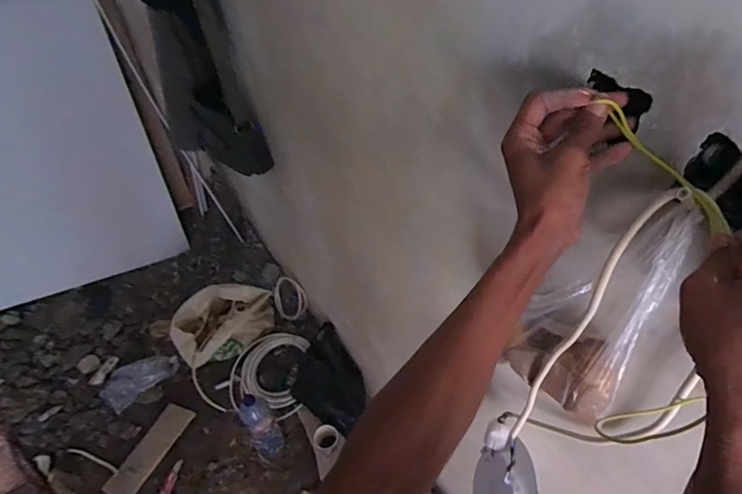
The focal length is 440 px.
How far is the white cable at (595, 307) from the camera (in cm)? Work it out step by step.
Endpoints: (685, 189), (511, 433)
Actual size ≈ 31.0 cm
Size in pixels = sqrt((685 - 511)^2 + (433 - 189)^2) = 300 px
Distance from the camera = focal length * actual size / size in pixels = 440 * 31.0 / 300 = 45.5 cm
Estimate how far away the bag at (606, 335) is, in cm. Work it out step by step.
Endpoints: (689, 202), (559, 407)
Actual size ≈ 24.3 cm
Size in pixels = sqrt((689 - 559)^2 + (407 - 202)^2) = 243 px
Distance from the camera = focal length * actual size / size in pixels = 440 * 24.3 / 243 = 44.0 cm
